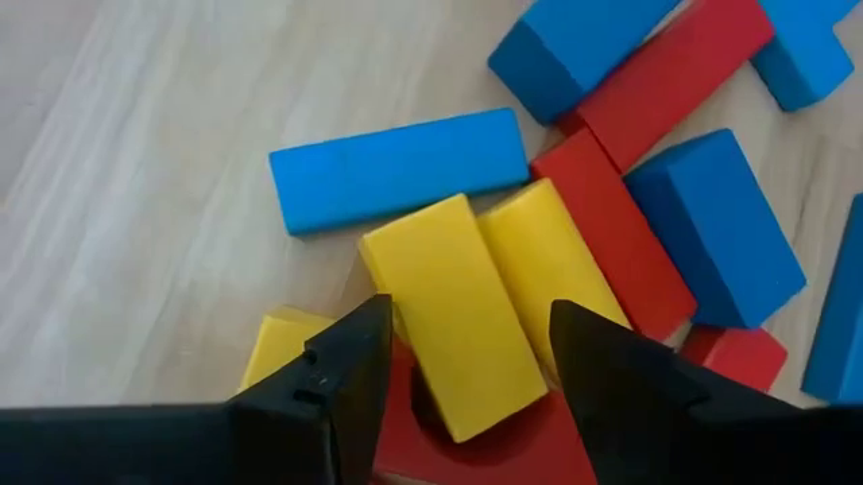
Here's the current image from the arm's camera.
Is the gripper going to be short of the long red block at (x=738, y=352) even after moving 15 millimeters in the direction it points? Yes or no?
Yes.

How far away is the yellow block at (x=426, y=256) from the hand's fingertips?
About 21 millimeters.

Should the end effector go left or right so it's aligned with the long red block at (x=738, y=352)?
Right.

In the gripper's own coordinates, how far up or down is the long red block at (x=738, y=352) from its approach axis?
Down: 31 millimeters.

